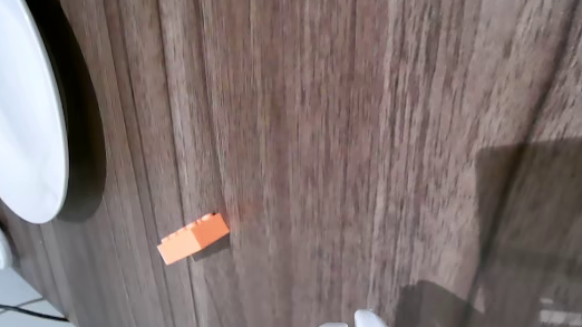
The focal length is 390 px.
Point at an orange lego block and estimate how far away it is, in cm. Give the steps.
Location: (182, 243)
Edges: (186, 226), (199, 250)
Size in the image = sqrt((199 - 186)^2 + (250 - 226)^2) = 27 px
Actual size: about 1.2 cm
Depth = focal length * actual size / size in the image = 390 * 1.2 / 27 = 17.3 cm
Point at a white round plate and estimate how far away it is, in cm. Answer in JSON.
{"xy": [22, 132], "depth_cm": 26.9}
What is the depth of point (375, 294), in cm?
13.8
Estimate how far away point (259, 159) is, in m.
0.152
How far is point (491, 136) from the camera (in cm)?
10.0
